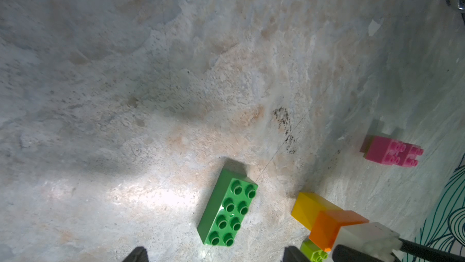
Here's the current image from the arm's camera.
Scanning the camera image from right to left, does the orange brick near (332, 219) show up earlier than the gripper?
yes
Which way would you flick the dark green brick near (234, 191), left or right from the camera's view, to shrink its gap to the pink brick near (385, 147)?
right
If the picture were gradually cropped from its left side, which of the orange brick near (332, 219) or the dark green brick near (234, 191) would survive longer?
the orange brick
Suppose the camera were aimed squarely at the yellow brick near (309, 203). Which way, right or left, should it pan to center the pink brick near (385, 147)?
right
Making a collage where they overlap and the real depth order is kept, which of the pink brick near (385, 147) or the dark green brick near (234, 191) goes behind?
the pink brick
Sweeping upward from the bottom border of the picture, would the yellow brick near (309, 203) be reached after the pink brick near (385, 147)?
no
